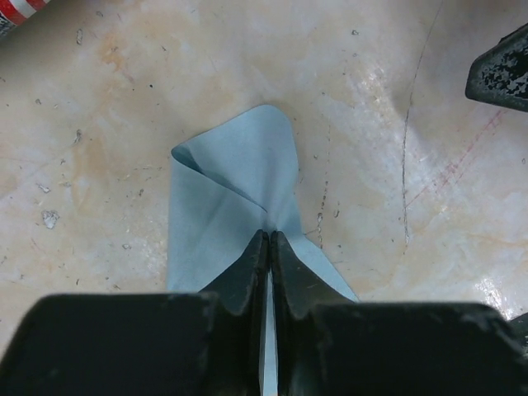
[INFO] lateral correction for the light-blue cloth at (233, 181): left
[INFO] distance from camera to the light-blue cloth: 15cm
